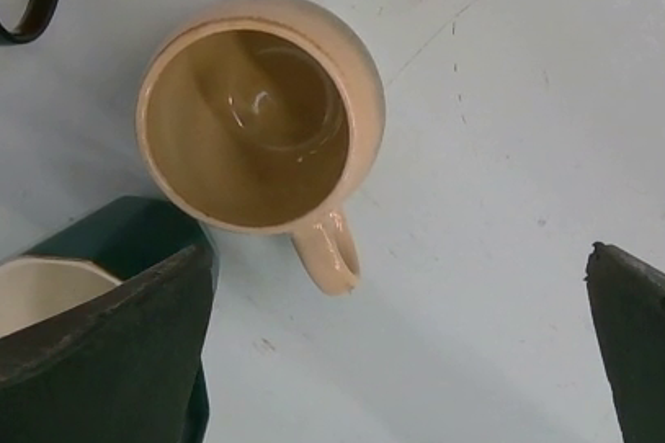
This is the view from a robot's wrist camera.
Taking the dark green mug located at (x=128, y=236) as reference, does the cream mug located at (x=262, y=97) lie to the right or left of it in the picture?
[A] right
[B] left
[A]
In the image, to move the cream mug located at (x=262, y=97) to the dark green mug located at (x=128, y=236), is the direction down or up?
[A] down
[B] up
[A]
With the gripper fingers opening to 0.2 m, is the cream mug located at (x=262, y=97) narrow enough to fit between them?
[A] Yes
[B] No
[A]
